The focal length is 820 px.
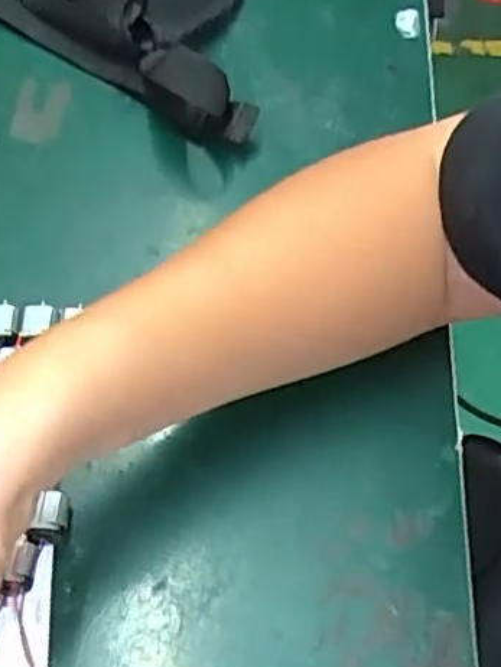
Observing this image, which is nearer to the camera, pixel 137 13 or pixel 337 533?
pixel 337 533

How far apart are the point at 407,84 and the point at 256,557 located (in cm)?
31.2

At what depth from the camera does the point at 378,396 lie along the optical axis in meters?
0.409

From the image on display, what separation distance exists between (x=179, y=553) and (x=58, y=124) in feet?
0.879

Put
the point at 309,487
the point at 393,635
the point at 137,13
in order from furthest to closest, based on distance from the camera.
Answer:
1. the point at 137,13
2. the point at 309,487
3. the point at 393,635

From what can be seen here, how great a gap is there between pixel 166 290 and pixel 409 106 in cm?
26.3

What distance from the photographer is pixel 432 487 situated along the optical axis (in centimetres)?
39.5

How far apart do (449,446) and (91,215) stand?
0.777ft

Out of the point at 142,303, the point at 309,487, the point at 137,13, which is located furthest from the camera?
the point at 137,13

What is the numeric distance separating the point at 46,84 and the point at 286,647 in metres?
0.356

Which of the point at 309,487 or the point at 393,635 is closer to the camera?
the point at 393,635

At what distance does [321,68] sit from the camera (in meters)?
0.535

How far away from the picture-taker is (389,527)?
1.250 ft

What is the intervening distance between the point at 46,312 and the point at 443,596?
238 mm

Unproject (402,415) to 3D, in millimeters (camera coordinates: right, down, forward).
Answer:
(75, 41, 408)

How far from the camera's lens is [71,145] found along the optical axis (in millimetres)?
486

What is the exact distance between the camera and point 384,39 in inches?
21.49

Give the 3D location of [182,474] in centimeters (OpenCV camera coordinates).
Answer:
(-3.3, 6.9, 39.4)

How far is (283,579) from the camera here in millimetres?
365

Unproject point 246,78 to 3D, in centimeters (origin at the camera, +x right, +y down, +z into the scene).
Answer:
(-0.3, -15.8, 52.4)

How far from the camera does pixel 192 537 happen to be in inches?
14.83

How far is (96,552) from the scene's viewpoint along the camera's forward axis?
37.2cm

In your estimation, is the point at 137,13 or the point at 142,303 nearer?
the point at 142,303
